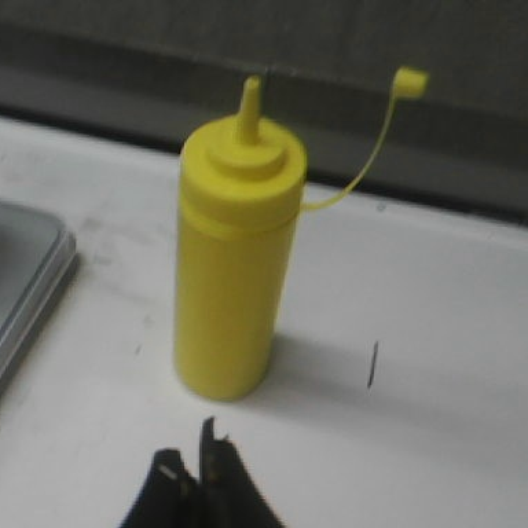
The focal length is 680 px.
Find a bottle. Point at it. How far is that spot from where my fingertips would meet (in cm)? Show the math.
Where the fingertips would meet: pixel (201, 499), depth ≈ 11.7 cm
Bottle: pixel (245, 164), depth ≈ 30.9 cm
Ahead = object depth - fingertip depth = 30.9 - 11.7 = 19.2 cm
Right of the fingertips ≈ 2.5 cm
Down from the fingertips ≈ -10.0 cm
Straight-line distance = √(ahead² + right² + down²) = √(19.2² + 2.5² + (-10.0)²) = 21.8 cm
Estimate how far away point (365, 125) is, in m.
0.514
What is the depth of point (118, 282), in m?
0.495
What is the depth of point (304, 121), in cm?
52.6
